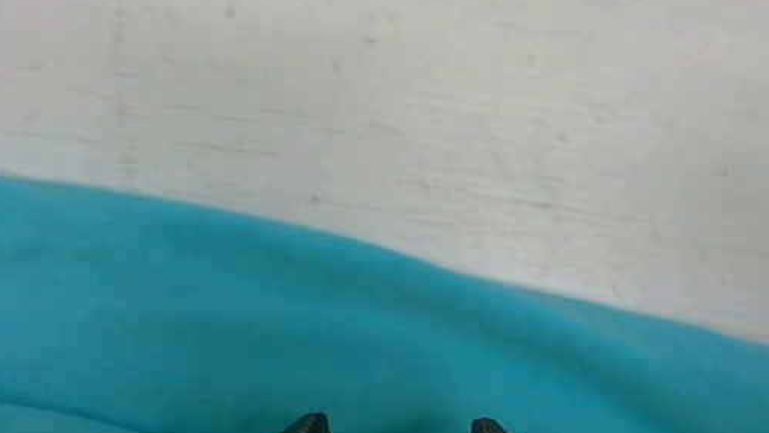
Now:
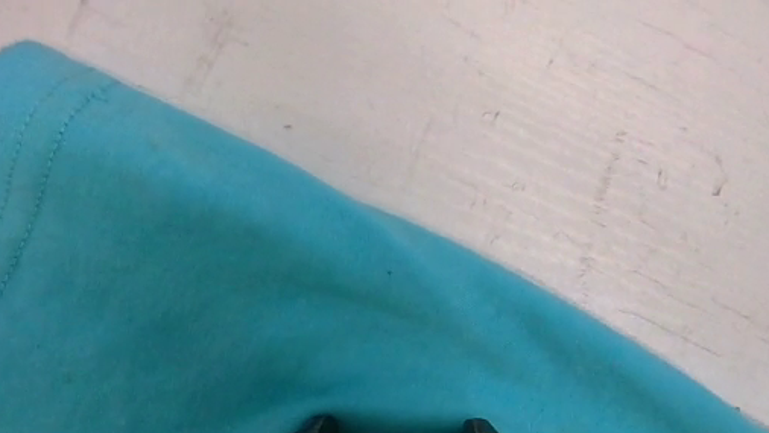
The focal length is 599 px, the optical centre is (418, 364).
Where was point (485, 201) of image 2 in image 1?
[10, 88]
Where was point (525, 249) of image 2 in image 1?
[61, 119]
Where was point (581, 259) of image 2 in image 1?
[117, 111]
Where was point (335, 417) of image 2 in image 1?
moved
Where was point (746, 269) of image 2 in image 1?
[282, 72]
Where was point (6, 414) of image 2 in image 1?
out of view
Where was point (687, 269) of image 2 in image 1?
[223, 89]
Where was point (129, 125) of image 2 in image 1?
out of view
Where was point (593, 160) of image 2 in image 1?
[100, 22]
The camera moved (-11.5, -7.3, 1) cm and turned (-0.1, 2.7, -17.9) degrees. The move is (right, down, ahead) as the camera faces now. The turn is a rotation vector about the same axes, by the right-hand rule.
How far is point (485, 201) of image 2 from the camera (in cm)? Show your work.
Match in image 1: (10, 88)
Lens distortion: small
Without the rotation = (10, 88) rotated by (0.1, -2.7, 17.9) degrees = (77, -42)
Shift in x = 77 - 485 = -408 px
Pixels from centre = 77 - 418 = -341 px
Depth = (focal length * move right - pixels from centre * move ahead) / shift = (599 * (-11.5) - (-341) * 1) / (-408) = (-6888.5 - (-341)) / (-408) = -6547.5 / (-408) = 16.0 cm
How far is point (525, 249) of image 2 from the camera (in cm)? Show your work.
Match in image 1: (61, 119)
Lens distortion: small
Without the rotation = (61, 119) rotated by (0.1, -2.7, 17.9) degrees = (118, 6)
Shift in x = 118 - 525 = -407 px
Pixels from centre = 118 - 418 = -300 px
Depth = (focal length * move right - pixels from centre * move ahead) / shift = (599 * (-11.5) - (-300) * 1) / (-407) = (-6888.5 - (-300)) / (-407) = -6588.5 / (-407) = 16.2 cm
